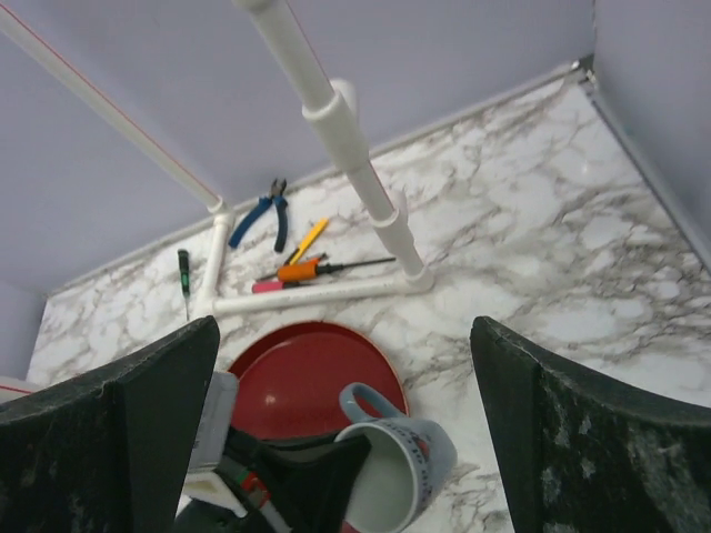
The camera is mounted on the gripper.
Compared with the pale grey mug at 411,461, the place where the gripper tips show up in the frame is higher.
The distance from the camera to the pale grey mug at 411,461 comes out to 26 centimetres.
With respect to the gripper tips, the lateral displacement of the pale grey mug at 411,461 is 4 centimetres to the right.
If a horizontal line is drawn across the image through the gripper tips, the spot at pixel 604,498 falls below it.
